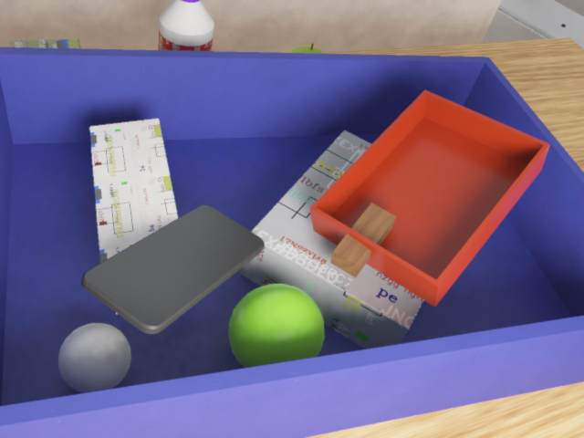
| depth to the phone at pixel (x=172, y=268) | 0.471 meters |
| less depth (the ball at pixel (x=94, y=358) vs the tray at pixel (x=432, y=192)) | The ball |
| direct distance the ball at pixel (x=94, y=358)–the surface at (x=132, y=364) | 0.064 meters |
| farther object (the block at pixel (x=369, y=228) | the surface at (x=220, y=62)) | The surface at (x=220, y=62) |
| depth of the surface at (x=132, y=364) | 0.515 meters |
